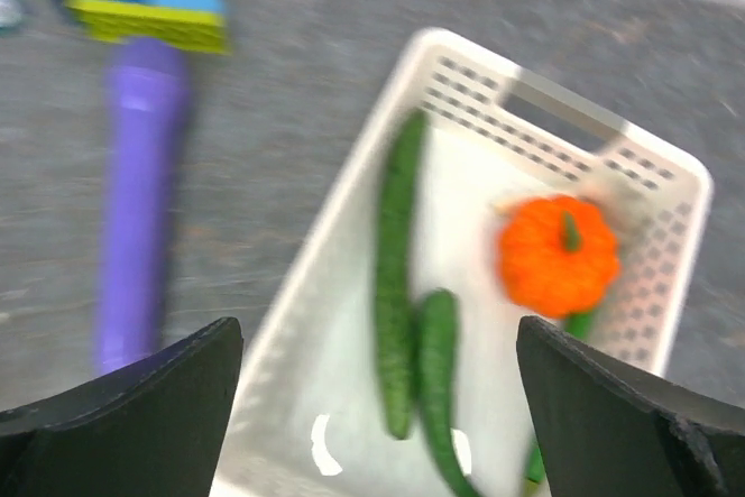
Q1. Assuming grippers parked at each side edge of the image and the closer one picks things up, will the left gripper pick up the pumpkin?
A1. No.

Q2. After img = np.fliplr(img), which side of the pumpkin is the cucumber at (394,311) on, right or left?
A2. Right.

